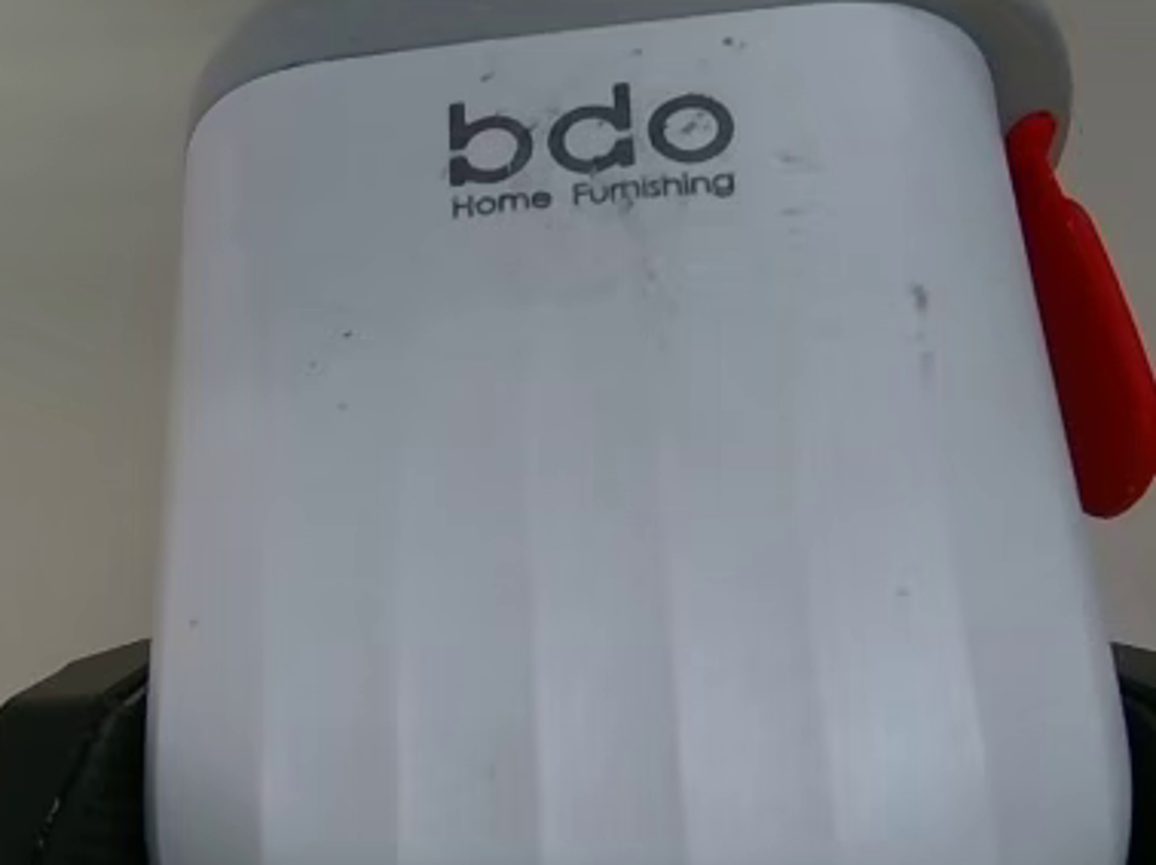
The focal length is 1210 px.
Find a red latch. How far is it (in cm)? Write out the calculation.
Position in the image: (1111, 398)
Endpoints: (1048, 114), (1131, 503)
Apparent span = sqrt((1131 - 1048)^2 + (503 - 114)^2) = 398 px
Physical span: about 3.1 cm
Distance = focal length * physical span / apparent span = 1210 * 3.1 / 398 = 9.4 cm
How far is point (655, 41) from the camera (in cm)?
8.4
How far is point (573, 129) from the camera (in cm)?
8.2
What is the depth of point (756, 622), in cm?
6.8
